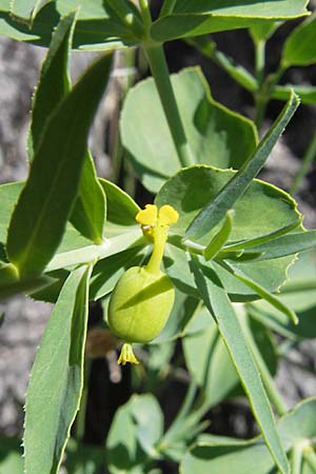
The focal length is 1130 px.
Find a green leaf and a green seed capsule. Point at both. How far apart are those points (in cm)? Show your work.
Green leaf: at (41, 114), depth ≈ 9.9 cm
Green seed capsule: at (143, 289), depth ≈ 10.4 cm
Difference across the image ≈ 1.8 cm
Depth difference = 10.4 − 9.9 = 0.5 cm
Straight-line distance = √(difference across the image² + depth difference²) = √(1.8² + 0.5²) = 1.9 cm
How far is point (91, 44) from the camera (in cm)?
12.1
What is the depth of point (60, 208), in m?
0.093
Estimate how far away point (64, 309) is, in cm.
11.0
